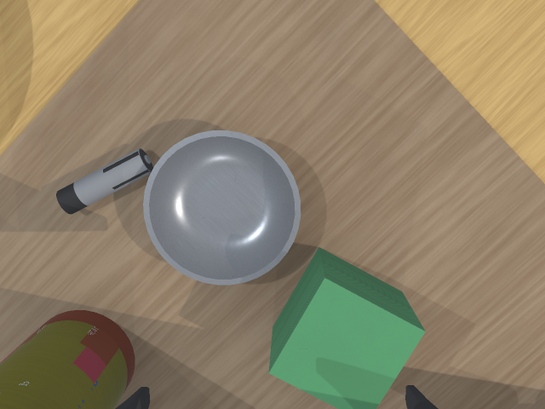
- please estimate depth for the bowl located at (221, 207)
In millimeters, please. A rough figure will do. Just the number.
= 290
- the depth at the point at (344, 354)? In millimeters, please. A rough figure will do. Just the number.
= 251
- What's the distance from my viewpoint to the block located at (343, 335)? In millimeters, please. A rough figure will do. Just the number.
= 249
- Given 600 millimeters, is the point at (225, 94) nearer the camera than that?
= yes
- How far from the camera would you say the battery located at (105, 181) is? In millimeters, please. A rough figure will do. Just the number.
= 280
